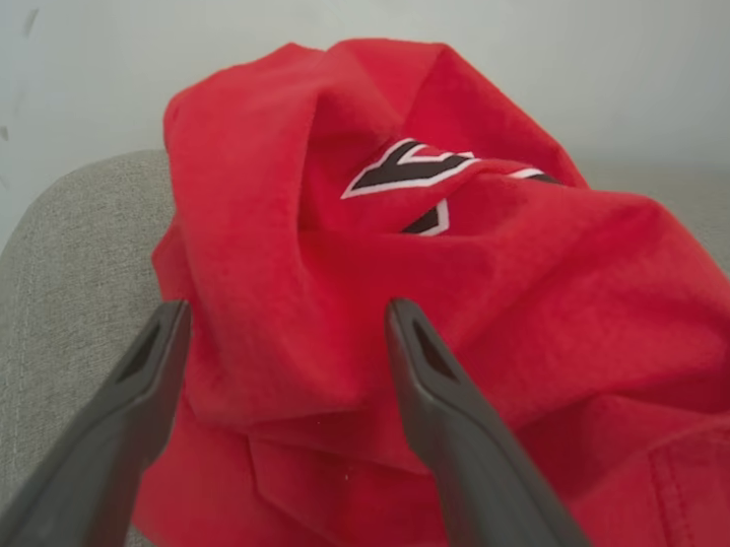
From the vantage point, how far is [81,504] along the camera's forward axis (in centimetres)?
6.0

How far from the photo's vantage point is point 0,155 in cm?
37.4

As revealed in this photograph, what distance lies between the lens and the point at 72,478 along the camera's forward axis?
6.2 cm

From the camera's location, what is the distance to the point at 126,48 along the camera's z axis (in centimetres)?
35.1

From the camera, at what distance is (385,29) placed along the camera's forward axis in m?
0.399

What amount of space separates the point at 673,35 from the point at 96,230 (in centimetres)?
50.8

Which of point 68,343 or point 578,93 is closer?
point 68,343

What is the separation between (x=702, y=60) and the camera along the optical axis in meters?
0.501

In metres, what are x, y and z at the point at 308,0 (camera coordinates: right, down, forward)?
(-0.042, -0.200, 0.367)

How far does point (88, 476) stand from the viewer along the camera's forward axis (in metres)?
0.064

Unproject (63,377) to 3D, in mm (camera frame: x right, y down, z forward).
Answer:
(-113, 39, 170)

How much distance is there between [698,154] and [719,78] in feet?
0.323

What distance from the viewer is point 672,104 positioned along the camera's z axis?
0.531 metres

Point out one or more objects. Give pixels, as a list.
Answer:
- seat (60, 242)

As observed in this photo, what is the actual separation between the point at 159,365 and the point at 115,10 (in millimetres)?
345

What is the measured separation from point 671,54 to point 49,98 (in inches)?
21.28
